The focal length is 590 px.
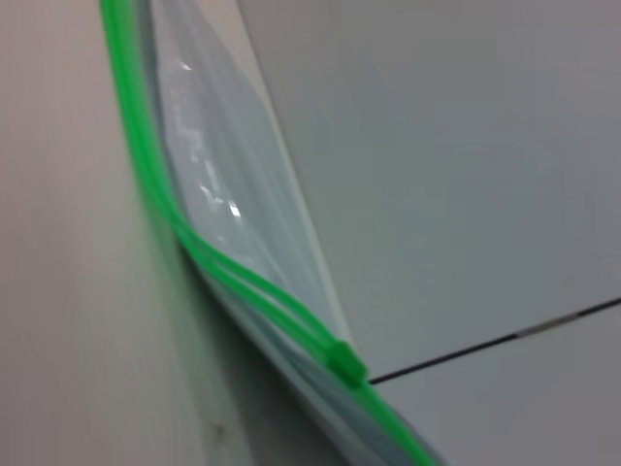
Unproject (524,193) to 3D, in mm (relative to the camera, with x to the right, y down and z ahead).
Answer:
(148, -29, 422)

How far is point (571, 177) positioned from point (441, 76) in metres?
0.122

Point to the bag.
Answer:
[244, 251]

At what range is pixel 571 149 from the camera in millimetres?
419

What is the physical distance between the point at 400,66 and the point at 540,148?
12.4 centimetres

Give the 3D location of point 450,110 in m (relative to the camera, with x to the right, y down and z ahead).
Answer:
(0.101, -0.094, 0.446)

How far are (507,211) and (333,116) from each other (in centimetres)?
15.4

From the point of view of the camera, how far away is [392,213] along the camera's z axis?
44.7 cm

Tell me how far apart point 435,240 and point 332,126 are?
12.3 centimetres

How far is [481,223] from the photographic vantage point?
0.428 metres

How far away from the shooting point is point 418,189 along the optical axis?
0.444 meters

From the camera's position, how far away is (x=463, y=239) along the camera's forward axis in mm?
430

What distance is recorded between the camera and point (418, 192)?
17.45 inches

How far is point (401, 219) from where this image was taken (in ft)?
1.457

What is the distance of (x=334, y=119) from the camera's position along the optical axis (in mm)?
470

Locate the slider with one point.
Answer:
(344,365)
